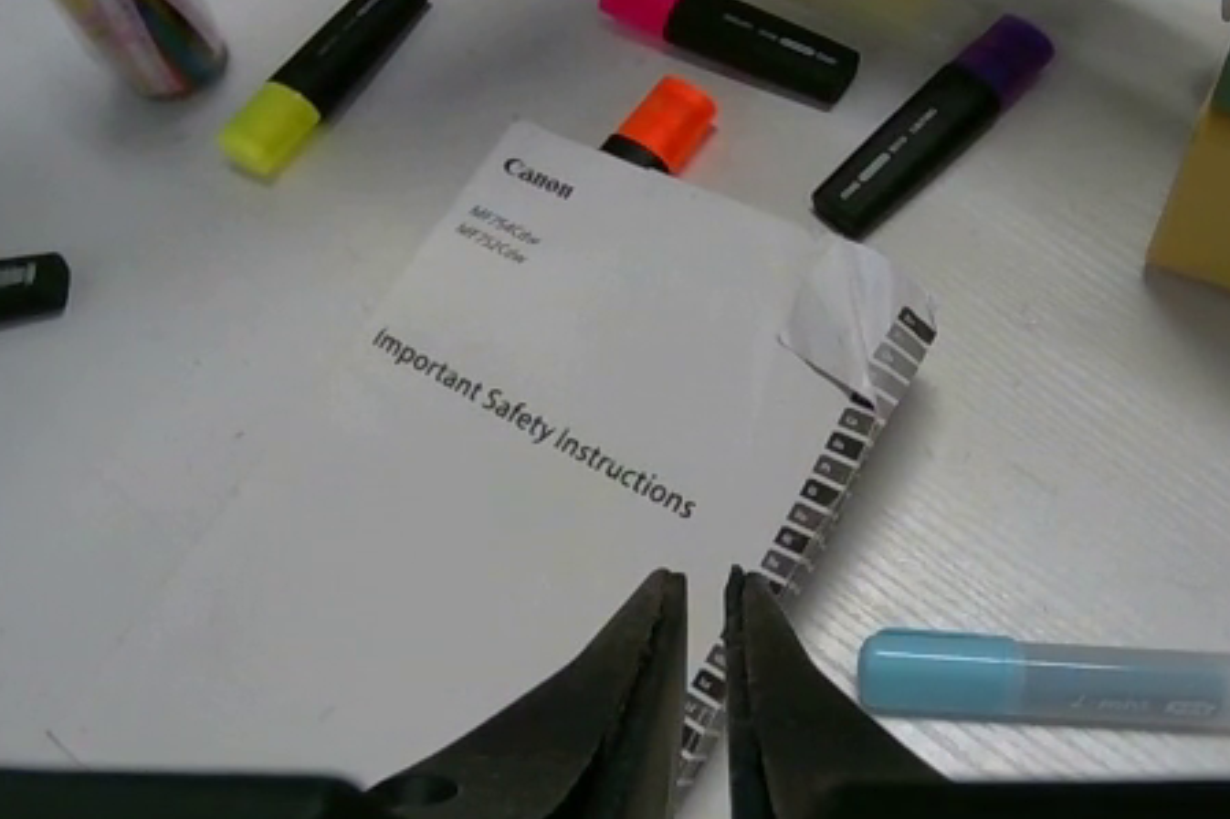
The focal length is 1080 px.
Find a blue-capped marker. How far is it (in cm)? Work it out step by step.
Location: (924, 675)
Edges: (1073, 723), (1078, 647)
Size in pixels = sqrt((1078 - 1073)**2 + (723 - 647)**2) = 76 px
Physical size ~ 2.1 cm
Distance = focal length * physical size / size in pixels = 1080 * 2.1 / 76 = 29.8 cm
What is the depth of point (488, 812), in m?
0.07
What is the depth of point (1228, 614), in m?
0.32
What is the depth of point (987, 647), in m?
0.30
